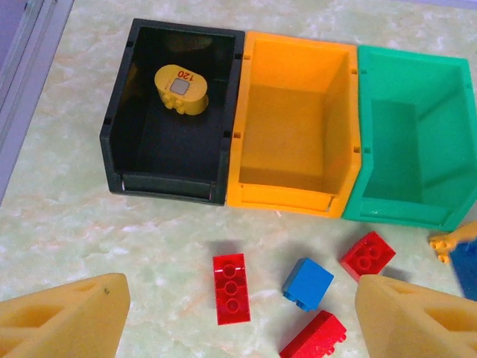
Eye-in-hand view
Is the blue lego at 307,282 or the black container at 119,112 the larger object in real life? Format: JSON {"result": "black container"}
To bring the blue lego at 307,282 to the black container at 119,112, should the robot move it toward the left or the right side of the image? Format: JSON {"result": "left"}
The blue lego at 307,282 won't move. To reach it, does the black container at 119,112 go up or down in the image? Format: JSON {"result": "down"}
Would the gripper, opening to 20 millimetres, be wide enough for the red lego at 229,289? Format: JSON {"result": false}
left or right: which way does the black container at 119,112 go to reach the red lego at 229,289? Format: JSON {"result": "right"}
To get to the red lego at 229,289, does the black container at 119,112 need to travel up or down in the frame? Format: JSON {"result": "down"}
